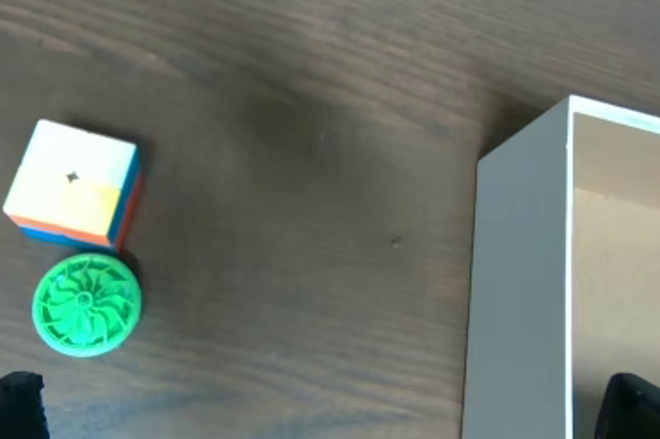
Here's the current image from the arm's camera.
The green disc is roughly 5.2 cm across.
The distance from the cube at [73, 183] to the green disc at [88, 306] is 6.2 cm.
